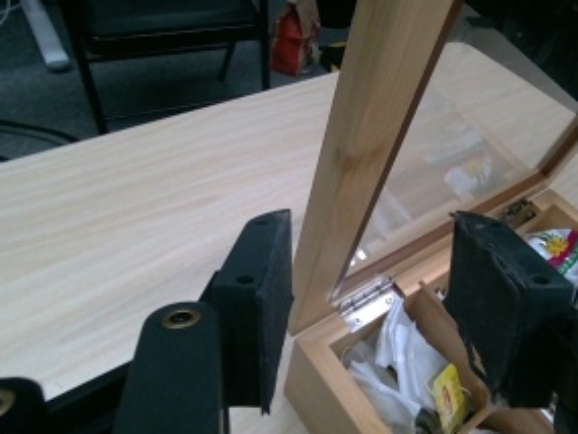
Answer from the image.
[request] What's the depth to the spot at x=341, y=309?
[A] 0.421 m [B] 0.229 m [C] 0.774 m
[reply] B
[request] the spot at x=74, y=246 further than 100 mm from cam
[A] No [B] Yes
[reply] B
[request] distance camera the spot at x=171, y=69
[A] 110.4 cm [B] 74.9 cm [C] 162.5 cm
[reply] C
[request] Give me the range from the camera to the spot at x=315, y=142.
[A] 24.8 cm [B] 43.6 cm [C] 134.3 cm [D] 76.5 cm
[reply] B
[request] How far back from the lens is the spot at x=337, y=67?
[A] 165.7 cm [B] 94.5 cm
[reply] A
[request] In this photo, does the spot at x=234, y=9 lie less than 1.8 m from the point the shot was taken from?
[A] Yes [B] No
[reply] A
